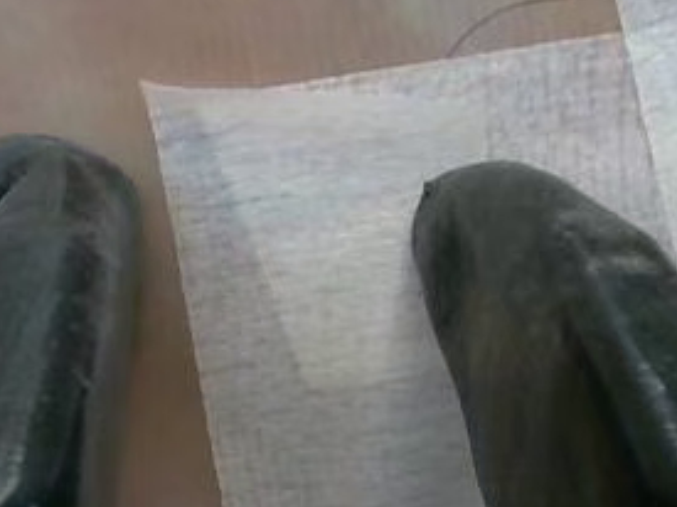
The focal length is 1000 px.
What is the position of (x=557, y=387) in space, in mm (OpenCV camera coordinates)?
(16, 10, 74)

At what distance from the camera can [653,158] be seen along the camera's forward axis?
0.107 metres

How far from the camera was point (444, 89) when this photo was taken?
10.3 cm

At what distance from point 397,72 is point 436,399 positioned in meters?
0.035

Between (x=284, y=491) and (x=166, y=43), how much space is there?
0.049 meters

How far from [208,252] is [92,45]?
2.4 cm

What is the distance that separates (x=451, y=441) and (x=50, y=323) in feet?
0.153

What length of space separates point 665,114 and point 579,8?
0.048ft

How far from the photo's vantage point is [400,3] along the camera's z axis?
0.331 ft

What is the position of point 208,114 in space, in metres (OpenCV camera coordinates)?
(-0.014, -0.014, 0.101)

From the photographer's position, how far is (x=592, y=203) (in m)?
0.104

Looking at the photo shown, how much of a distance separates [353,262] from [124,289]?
24 millimetres

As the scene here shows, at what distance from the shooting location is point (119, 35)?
9.9 cm

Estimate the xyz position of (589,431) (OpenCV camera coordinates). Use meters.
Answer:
(0.016, 0.011, 0.065)

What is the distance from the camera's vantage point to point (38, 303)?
83 millimetres

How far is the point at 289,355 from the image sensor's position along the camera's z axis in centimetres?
10.4

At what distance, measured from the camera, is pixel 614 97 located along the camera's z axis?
0.106 m

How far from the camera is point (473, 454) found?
104mm
